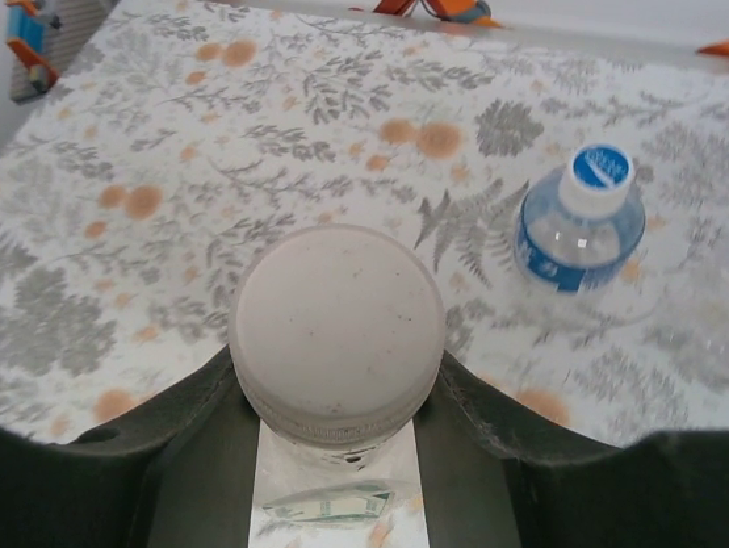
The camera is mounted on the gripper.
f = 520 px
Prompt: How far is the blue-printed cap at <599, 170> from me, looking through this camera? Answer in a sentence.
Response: The distance from the camera to the blue-printed cap at <599, 170> comes out to 246 millimetres.

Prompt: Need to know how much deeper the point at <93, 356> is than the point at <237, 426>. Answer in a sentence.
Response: The point at <93, 356> is farther from the camera than the point at <237, 426> by 339 millimetres.

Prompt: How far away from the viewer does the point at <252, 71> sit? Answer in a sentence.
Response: The distance from the camera to the point at <252, 71> comes out to 555 millimetres.

